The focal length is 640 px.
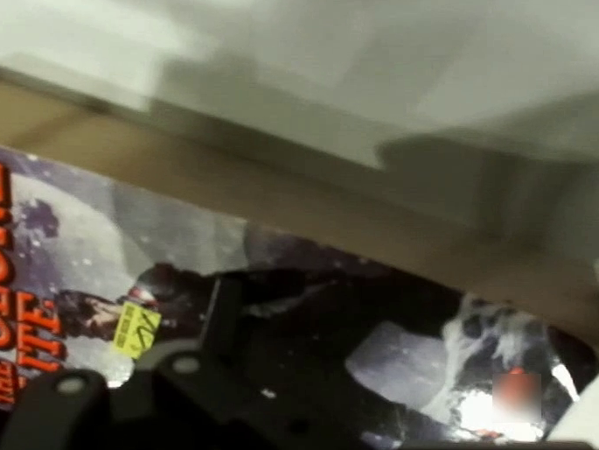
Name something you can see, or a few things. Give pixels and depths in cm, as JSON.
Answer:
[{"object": "book", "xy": [73, 210], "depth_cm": 15.4}]

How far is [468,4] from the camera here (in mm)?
141

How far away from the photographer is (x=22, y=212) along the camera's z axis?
15.7 centimetres

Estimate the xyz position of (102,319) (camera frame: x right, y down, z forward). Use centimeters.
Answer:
(-5.2, 2.5, 16.9)

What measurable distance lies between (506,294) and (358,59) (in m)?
0.065

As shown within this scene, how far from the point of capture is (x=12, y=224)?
0.160 metres

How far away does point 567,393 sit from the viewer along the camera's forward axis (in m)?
0.152

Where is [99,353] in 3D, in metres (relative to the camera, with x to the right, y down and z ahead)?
(-0.055, 0.035, 0.175)

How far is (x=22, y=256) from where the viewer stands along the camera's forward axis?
0.164 metres

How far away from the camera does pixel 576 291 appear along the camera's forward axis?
15.6 cm

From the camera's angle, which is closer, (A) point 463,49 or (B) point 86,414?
(B) point 86,414

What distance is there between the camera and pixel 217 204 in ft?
0.494

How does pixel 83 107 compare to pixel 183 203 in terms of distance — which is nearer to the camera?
pixel 183 203

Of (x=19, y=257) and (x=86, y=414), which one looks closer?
(x=86, y=414)

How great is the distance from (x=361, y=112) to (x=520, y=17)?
42mm

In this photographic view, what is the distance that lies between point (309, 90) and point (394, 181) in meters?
0.032

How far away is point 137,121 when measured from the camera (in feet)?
0.574

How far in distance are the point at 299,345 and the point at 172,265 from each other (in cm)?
3.7
